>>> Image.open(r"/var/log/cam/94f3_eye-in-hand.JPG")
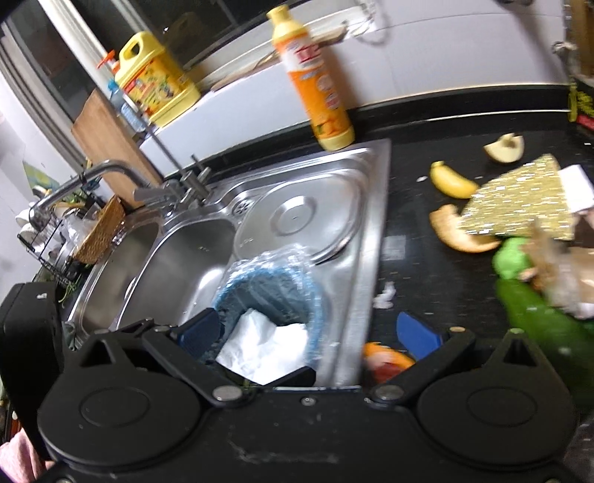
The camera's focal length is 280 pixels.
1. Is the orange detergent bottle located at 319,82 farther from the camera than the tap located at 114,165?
no
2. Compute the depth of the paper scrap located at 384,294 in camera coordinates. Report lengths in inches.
9.5 in
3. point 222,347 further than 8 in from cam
yes
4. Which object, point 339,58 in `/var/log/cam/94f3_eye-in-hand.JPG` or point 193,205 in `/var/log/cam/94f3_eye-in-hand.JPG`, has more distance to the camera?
point 193,205 in `/var/log/cam/94f3_eye-in-hand.JPG`
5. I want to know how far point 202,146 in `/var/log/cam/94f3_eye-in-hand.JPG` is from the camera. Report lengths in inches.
22.3 in
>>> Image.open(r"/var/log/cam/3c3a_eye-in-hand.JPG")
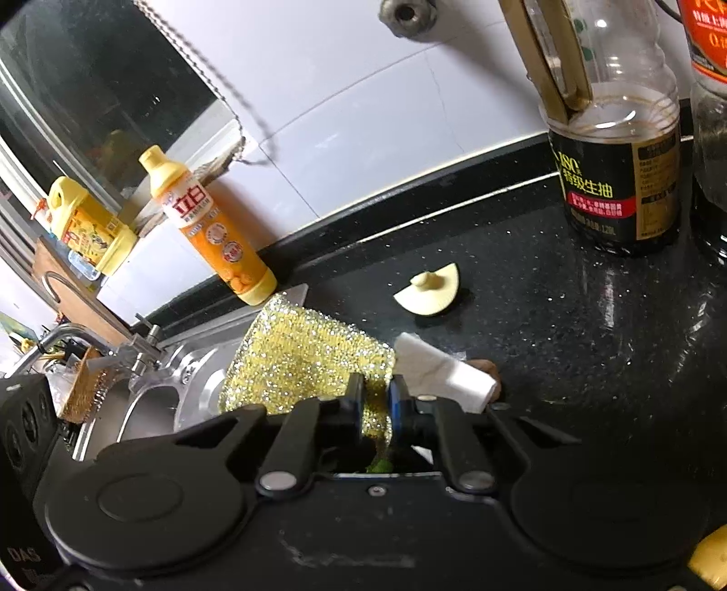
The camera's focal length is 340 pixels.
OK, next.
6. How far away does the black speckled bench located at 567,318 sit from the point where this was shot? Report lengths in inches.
7.9 in
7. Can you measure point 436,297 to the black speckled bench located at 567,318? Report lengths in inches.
3.9 in
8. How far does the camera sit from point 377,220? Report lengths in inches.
14.4 in
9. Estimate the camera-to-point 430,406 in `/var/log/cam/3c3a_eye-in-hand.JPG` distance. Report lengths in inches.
3.7 in
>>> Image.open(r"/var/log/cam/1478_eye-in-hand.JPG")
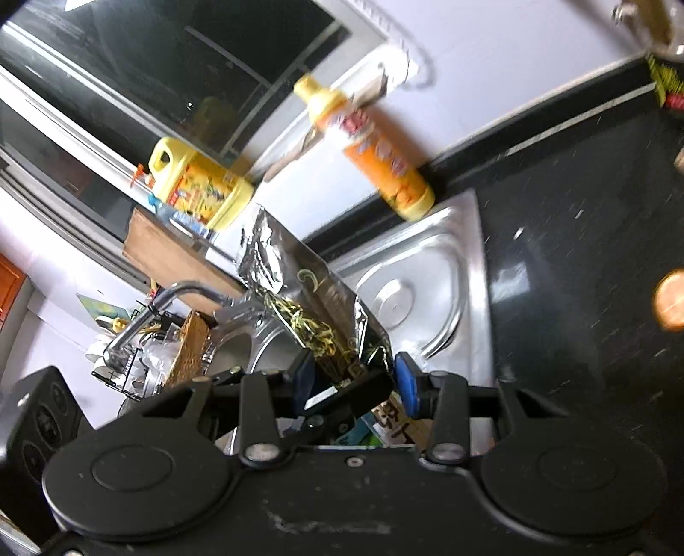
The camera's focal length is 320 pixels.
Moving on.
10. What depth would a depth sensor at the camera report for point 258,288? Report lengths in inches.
6.5 in
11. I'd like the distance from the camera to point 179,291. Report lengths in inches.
23.3 in
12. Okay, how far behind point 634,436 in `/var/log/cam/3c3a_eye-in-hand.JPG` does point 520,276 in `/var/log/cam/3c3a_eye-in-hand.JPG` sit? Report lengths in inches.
4.3 in
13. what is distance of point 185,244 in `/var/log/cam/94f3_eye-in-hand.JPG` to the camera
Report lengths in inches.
23.4 in
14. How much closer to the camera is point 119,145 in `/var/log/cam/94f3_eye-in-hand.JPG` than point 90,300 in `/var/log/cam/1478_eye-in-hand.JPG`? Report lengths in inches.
26.1 in
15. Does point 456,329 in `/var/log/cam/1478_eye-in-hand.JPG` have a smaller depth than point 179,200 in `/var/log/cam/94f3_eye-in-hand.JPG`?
yes
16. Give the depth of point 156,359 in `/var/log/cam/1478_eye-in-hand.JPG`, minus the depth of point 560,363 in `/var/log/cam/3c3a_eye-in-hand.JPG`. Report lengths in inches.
26.3 in
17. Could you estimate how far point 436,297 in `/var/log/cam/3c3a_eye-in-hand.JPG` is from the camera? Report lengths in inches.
10.0 in
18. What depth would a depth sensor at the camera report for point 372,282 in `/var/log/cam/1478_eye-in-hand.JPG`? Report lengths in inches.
18.4 in
